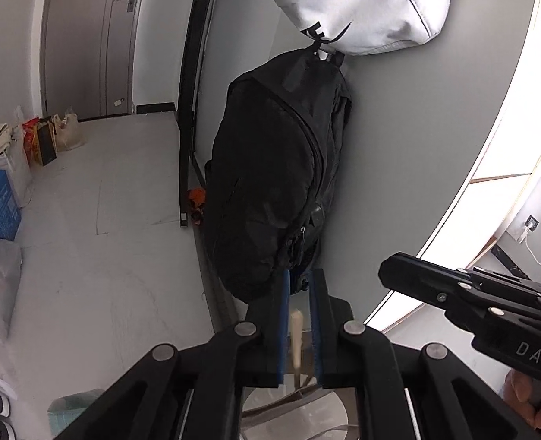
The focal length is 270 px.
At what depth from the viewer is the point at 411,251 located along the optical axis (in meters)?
0.32

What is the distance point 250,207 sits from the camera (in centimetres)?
37.1

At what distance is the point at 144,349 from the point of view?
65.9 centimetres

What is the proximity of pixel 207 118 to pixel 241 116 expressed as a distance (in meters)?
0.82

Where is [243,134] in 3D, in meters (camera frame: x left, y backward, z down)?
(0.041, -0.377, -0.126)

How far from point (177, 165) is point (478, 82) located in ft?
4.74

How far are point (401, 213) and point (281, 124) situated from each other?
0.20m

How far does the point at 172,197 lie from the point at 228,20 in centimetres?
80.8

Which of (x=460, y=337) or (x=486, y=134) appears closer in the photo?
(x=486, y=134)

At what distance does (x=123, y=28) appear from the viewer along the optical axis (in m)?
1.41

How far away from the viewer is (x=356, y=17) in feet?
0.68

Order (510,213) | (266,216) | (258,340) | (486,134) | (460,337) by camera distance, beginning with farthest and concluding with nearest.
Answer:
(510,213) → (460,337) → (266,216) → (486,134) → (258,340)

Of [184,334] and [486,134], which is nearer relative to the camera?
[486,134]

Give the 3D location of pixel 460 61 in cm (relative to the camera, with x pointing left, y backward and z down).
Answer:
(-20.3, -19.5, -17.4)

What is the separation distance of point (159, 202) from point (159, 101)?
4.301 ft

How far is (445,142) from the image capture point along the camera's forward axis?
24.2cm

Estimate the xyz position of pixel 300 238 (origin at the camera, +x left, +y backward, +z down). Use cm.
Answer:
(-4.5, -39.7, 2.9)

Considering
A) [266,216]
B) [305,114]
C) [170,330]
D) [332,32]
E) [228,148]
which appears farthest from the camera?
[170,330]

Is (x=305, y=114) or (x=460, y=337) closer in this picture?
(x=305, y=114)

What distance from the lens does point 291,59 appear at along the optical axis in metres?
0.34

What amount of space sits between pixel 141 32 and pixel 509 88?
88.47 inches

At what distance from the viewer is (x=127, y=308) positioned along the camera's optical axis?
743 millimetres

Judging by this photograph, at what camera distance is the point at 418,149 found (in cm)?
27.8
